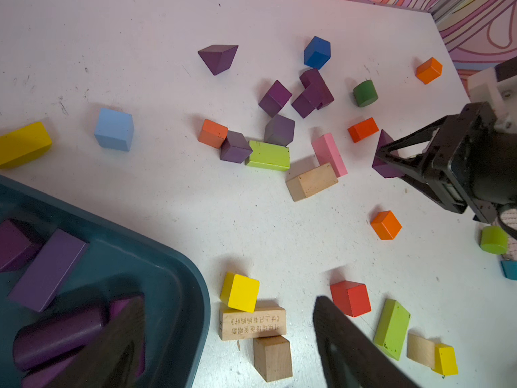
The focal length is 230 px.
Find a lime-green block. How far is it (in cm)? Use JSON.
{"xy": [268, 155], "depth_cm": 29.6}
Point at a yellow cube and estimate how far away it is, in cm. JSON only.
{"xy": [240, 291], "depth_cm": 22.8}
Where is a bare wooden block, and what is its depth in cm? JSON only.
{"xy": [252, 322], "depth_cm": 24.0}
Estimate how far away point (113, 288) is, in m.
0.219
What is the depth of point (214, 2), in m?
0.354
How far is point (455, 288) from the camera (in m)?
0.361
